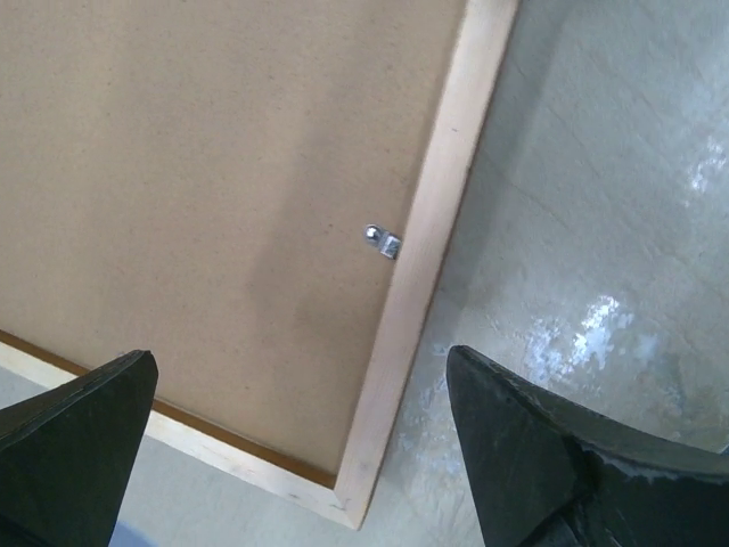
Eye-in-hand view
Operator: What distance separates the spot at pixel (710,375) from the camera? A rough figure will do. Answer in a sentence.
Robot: The depth is 19 cm.
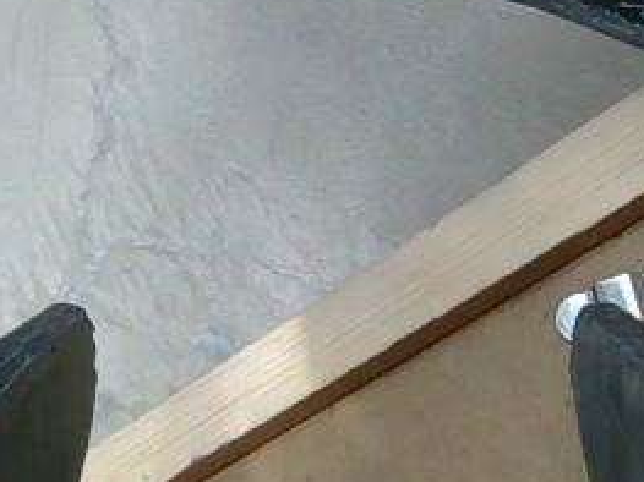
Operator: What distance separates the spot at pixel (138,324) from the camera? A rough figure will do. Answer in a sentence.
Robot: The depth is 23 cm.
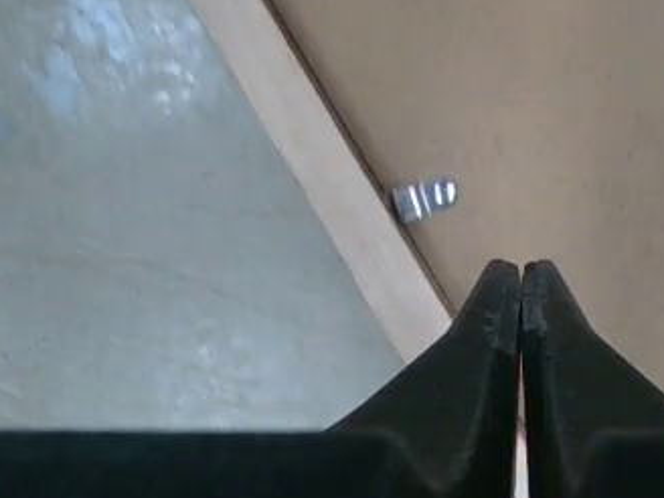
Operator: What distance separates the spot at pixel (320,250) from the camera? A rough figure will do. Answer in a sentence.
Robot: The depth is 23 cm.
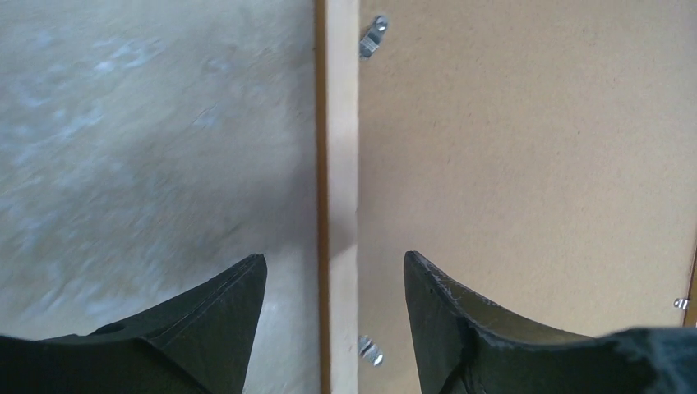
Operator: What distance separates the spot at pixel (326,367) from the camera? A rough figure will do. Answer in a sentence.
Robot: The depth is 20 cm.
